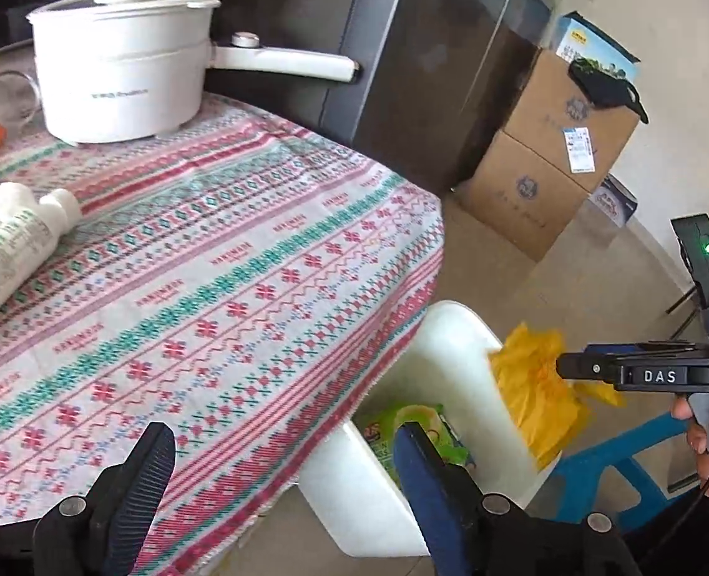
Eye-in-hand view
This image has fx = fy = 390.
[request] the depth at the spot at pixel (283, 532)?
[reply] 16.2 inches
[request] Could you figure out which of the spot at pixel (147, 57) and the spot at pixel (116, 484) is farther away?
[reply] the spot at pixel (147, 57)
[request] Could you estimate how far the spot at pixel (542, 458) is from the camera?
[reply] 10.9 inches
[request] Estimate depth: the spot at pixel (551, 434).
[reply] 10.7 inches
